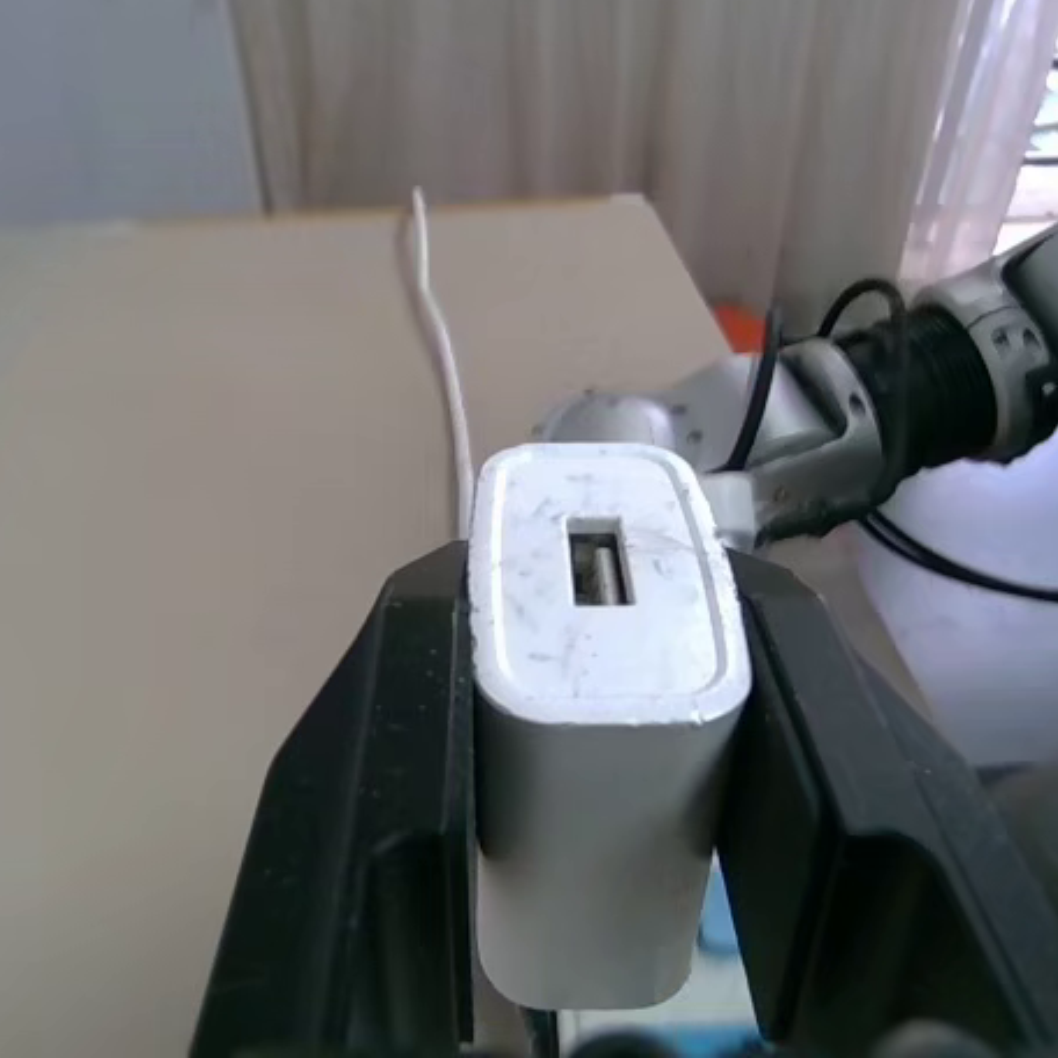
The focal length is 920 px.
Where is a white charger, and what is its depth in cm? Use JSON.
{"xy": [597, 708], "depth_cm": 6.9}
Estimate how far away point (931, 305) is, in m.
0.304
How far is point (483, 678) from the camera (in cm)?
7.2
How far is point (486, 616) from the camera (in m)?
0.076
